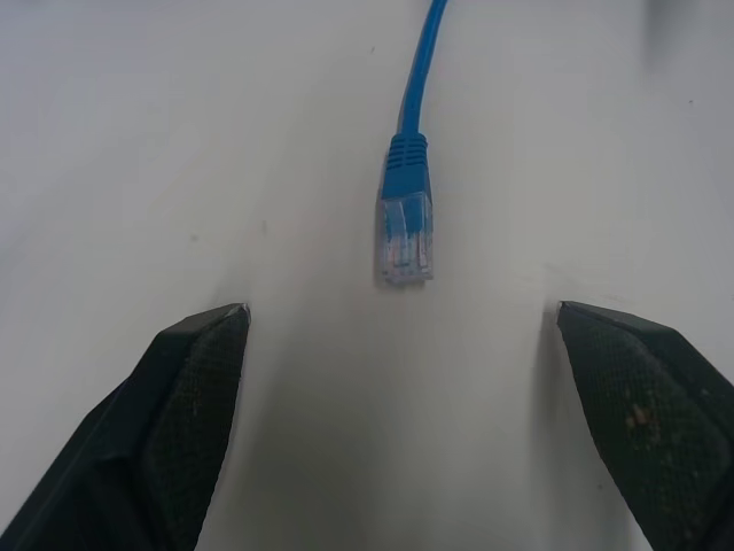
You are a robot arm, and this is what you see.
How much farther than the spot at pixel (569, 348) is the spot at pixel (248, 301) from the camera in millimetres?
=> 21 mm
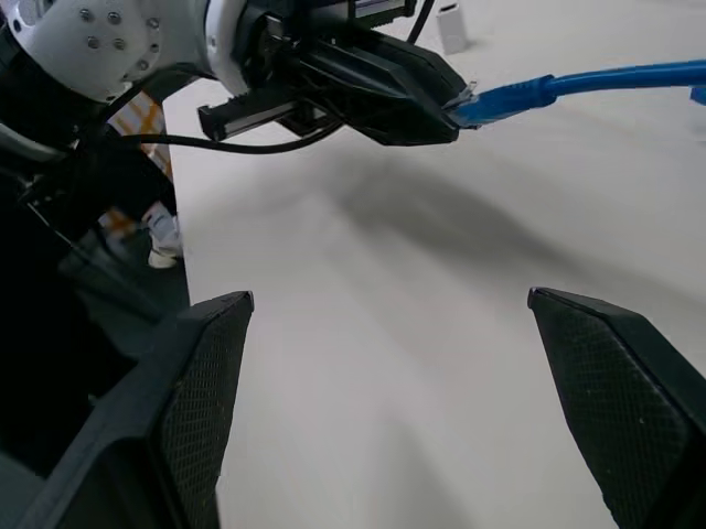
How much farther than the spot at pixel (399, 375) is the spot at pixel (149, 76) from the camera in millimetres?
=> 33 mm
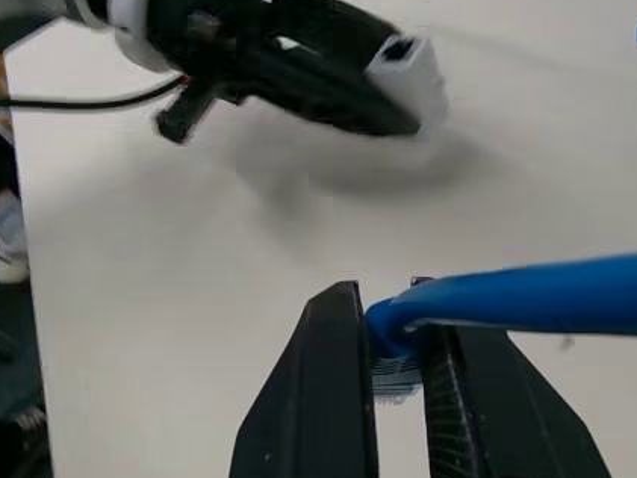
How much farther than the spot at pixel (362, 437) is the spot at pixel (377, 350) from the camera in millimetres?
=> 23 mm
